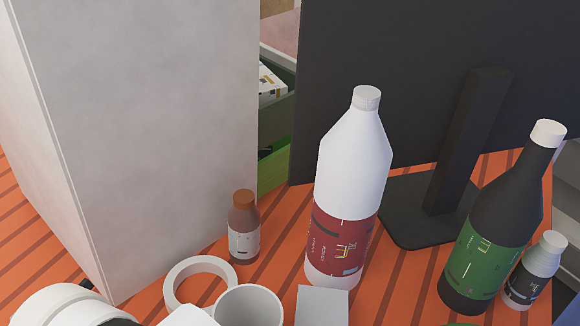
The bottle at 533,271 is it farther from camera than the spot at pixel 567,169?
Answer: No.
Depth of the spot at pixel 177,236 from the viewer in mm? A rough figure will do. Leave out the unit.
Answer: 619
What distance is the monitor at 435,93 from the camera at in mm? A rough figure will do. Leave out the unit.
Answer: 612
distance camera the spot at pixel 359,82
I need it in mm. A rough figure will do. Leave out the unit.
Answer: 559
